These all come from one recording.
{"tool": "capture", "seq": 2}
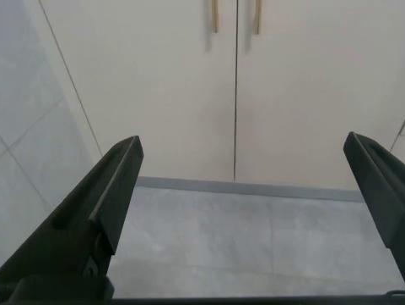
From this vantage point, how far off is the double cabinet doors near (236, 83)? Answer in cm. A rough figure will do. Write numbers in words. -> fifty-seven centimetres
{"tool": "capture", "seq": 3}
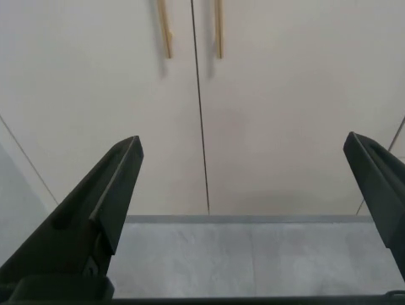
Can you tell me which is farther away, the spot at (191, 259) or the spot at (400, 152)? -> the spot at (191, 259)
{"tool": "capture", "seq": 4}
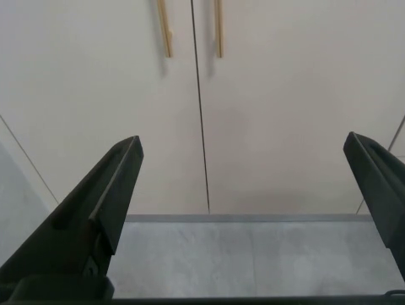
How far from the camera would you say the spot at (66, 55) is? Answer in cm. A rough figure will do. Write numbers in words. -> forty-four centimetres
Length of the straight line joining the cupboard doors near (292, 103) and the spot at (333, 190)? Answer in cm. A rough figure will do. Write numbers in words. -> twenty-five centimetres
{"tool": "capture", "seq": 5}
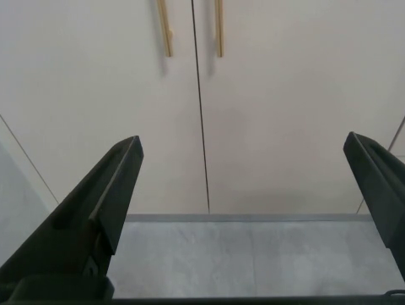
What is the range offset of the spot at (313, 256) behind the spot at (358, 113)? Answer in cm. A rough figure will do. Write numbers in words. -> twenty-three centimetres
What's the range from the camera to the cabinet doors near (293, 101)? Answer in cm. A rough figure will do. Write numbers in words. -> forty-five centimetres
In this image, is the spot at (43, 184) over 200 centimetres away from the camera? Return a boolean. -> false
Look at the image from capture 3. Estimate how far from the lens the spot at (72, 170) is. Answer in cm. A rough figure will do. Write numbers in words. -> sixty centimetres
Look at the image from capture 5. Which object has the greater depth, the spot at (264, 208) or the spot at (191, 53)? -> the spot at (264, 208)
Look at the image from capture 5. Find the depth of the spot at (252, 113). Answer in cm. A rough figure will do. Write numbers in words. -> forty-seven centimetres
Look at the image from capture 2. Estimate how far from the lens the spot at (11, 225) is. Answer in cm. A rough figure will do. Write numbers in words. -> fifty-eight centimetres
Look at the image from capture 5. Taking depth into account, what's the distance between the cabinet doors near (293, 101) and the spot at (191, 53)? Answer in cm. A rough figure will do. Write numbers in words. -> eighteen centimetres
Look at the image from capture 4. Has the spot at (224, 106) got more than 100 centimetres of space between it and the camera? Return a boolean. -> false
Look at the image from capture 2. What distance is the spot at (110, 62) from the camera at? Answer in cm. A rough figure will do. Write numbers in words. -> sixty centimetres
